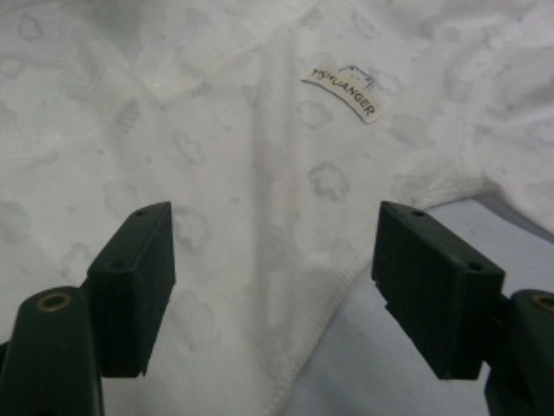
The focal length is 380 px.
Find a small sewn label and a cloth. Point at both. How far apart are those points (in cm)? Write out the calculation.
Small sewn label: at (343, 92), depth ≈ 17.3 cm
Cloth: at (220, 111), depth ≈ 17.1 cm
Gap in the image plane ≈ 5.7 cm
Depth gap = 17.3 - 17.1 = 0.2 cm
Total distance = √(gap in the image plane² + depth gap²) = √(5.7² + 0.2²) = 5.7 cm
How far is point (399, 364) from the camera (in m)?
0.116
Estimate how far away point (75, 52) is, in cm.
19.2
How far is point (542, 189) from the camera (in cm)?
14.4
